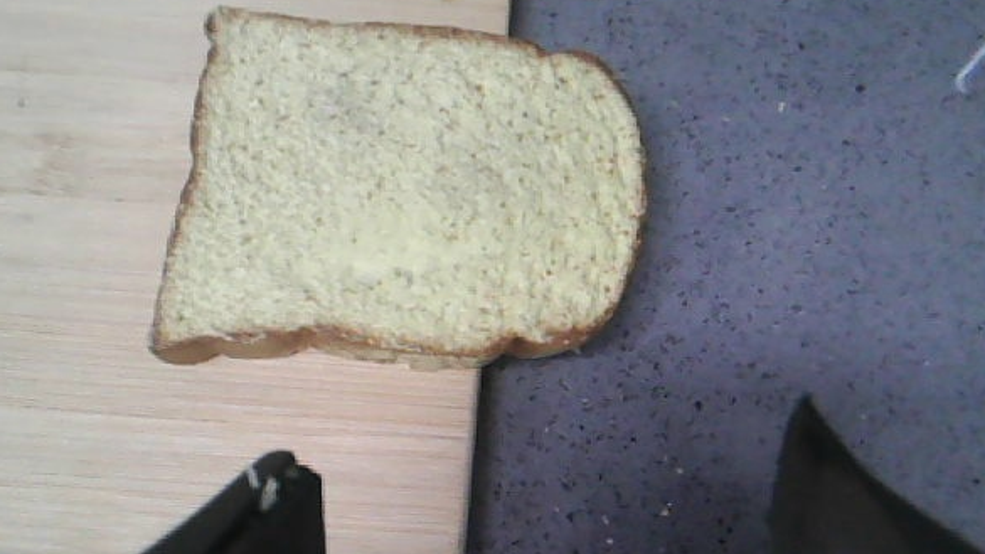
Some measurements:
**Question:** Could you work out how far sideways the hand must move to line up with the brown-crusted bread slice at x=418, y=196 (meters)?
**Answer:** It comes to 0.038 meters left.

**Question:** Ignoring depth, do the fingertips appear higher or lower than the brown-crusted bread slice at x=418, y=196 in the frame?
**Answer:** The fingertips are lower in the frame.

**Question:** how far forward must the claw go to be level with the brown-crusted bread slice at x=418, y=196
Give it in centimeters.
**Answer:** 15.1 centimeters forward.

